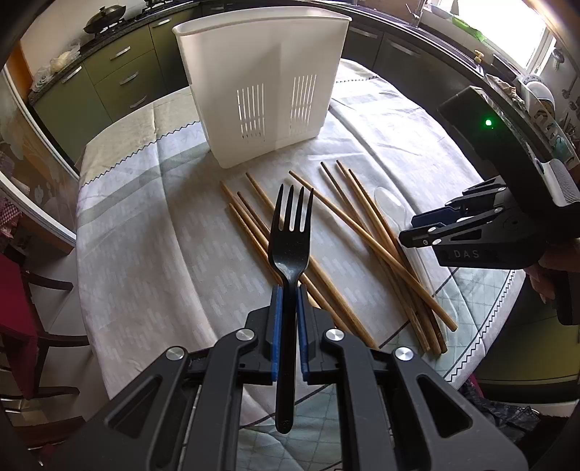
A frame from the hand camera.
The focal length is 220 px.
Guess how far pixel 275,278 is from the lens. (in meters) 0.187 m.
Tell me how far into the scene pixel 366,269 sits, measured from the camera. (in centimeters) 19.6 cm.
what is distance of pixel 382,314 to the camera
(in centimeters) 18.1 cm.
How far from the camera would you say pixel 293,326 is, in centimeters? 10.9 cm.
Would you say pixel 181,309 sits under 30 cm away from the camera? Yes.
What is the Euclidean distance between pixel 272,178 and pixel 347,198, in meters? 0.080 m.
